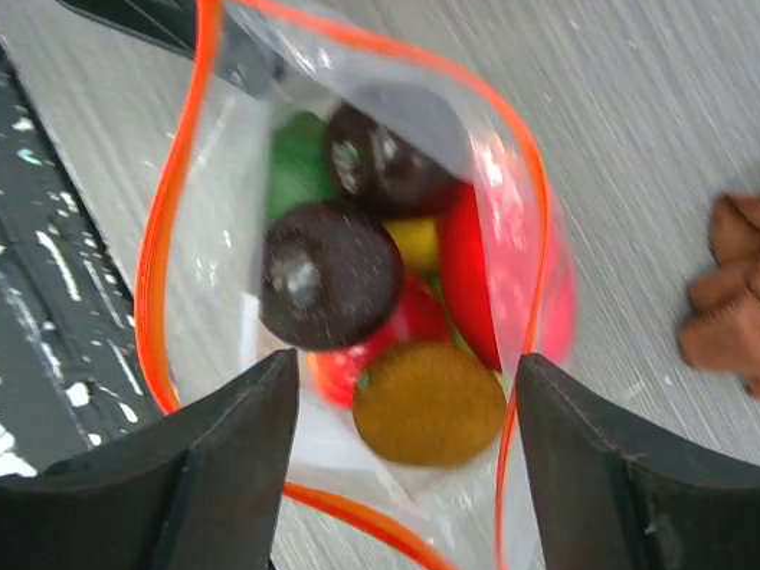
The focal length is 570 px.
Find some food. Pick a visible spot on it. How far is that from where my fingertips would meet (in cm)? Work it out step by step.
Where the fingertips would meet: pixel (405, 362), depth: about 14.9 cm
Food: pixel (333, 262), depth: about 22.0 cm
Ahead = object depth - fingertip depth = 22.0 - 14.9 = 7.1 cm
Right of the fingertips: about -2.9 cm
Down from the fingertips: about -3.0 cm
Total distance = sqrt(ahead^2 + right^2 + down^2) = sqrt(7.1^2 + (-2.9)^2 + (-3.0)^2) = 8.2 cm
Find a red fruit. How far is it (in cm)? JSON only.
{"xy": [416, 320], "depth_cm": 25.3}
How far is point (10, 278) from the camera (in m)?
0.359
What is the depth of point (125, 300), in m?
0.365
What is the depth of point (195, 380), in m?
0.367
